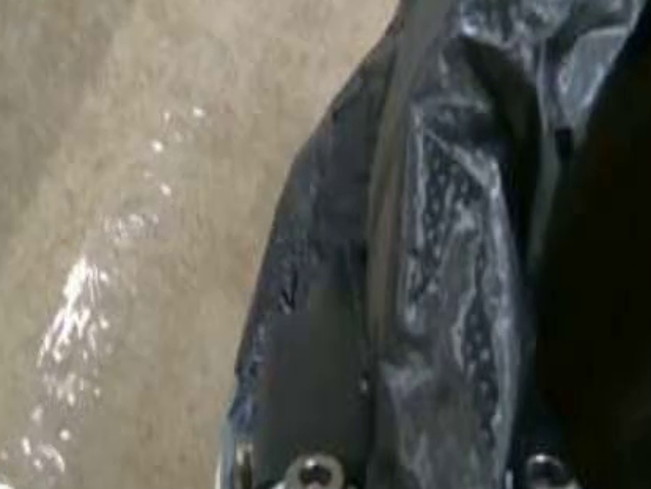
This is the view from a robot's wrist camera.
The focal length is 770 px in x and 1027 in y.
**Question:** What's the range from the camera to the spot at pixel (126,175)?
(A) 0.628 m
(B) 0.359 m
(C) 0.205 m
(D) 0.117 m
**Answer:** A

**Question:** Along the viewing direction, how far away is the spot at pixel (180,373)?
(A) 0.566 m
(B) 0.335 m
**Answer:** A

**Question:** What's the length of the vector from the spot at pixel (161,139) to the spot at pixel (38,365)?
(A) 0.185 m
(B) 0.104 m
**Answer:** A

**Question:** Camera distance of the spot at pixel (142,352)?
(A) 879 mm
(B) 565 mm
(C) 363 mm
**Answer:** B

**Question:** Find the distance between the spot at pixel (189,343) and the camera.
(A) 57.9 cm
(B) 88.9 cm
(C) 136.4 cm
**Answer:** A

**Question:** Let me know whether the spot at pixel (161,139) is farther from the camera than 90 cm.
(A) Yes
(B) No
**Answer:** B

